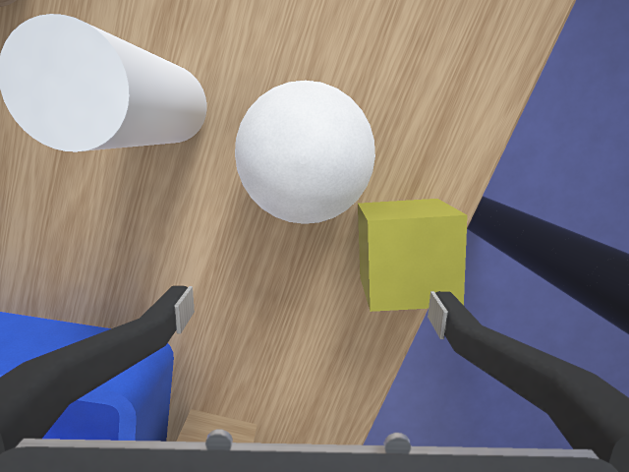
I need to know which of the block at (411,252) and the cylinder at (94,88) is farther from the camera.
block
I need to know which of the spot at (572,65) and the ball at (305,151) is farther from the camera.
spot at (572,65)
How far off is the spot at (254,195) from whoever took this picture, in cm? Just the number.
15.1
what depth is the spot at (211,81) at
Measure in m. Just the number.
0.181
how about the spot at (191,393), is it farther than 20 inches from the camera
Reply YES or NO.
NO
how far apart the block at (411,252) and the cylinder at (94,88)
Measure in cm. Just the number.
12.2
